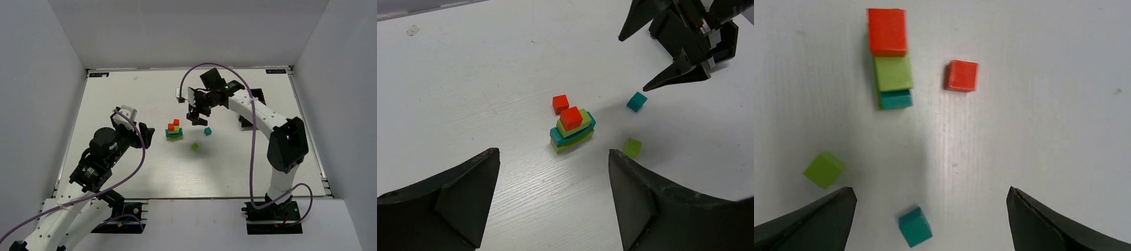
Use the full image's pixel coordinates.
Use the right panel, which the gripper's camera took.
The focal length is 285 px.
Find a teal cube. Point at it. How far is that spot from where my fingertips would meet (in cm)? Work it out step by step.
Where the fingertips would meet: pixel (930, 194), depth ≈ 14.9 cm
Teal cube: pixel (916, 227), depth ≈ 27.4 cm
Ahead = object depth − fingertip depth = 27.4 − 14.9 = 12.5 cm
Right of the fingertips ≈ -1.9 cm
Down from the fingertips ≈ 4.5 cm
Distance = √(ahead² + right² + down²) = √(12.5² + (-1.9)² + 4.5²) = 13.4 cm
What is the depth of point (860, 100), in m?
0.27
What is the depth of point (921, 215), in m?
0.28
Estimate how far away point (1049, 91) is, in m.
0.30
